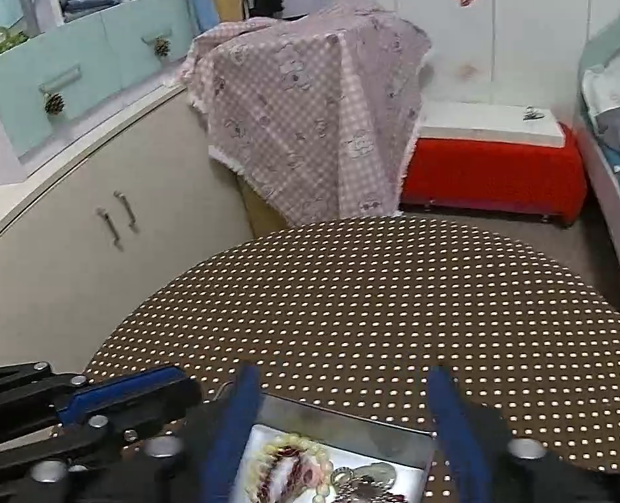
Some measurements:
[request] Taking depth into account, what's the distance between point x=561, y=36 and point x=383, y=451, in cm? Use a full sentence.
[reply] Taking depth into account, point x=561, y=36 and point x=383, y=451 are 167.3 cm apart.
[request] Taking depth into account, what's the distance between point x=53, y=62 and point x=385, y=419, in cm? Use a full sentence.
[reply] Taking depth into account, point x=53, y=62 and point x=385, y=419 are 98.3 cm apart.
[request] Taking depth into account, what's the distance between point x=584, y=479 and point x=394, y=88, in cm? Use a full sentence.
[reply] Taking depth into account, point x=584, y=479 and point x=394, y=88 are 135.6 cm apart.
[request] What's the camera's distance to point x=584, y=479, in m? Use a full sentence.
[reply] The estimated depth of point x=584, y=479 from the camera is 0.062 m.
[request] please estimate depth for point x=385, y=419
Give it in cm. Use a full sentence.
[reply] The range from the camera to point x=385, y=419 is 28.5 cm.
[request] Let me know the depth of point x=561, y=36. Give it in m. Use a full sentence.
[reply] In camera coordinates, point x=561, y=36 has a depth of 1.217 m.
